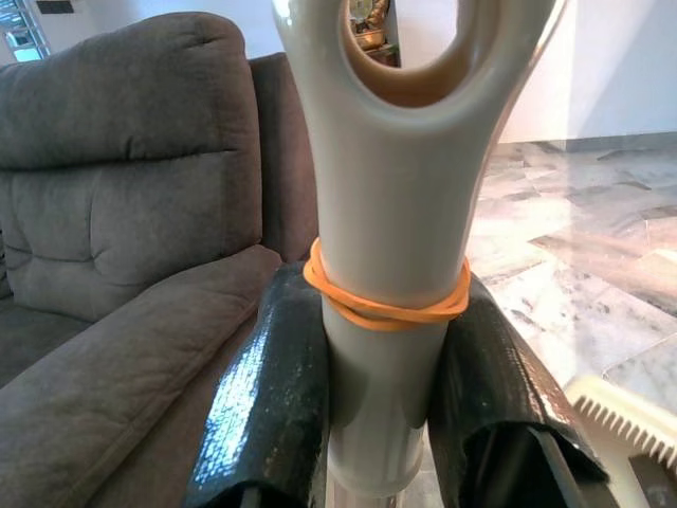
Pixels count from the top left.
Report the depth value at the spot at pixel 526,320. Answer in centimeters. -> 128.7 cm
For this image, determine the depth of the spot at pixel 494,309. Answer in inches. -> 3.2 in
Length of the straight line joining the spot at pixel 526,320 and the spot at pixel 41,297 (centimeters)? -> 126.3 cm
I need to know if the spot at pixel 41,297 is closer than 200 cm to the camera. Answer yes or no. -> yes
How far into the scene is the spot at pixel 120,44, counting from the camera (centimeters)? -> 75.9 cm
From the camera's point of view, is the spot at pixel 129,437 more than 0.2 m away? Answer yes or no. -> yes
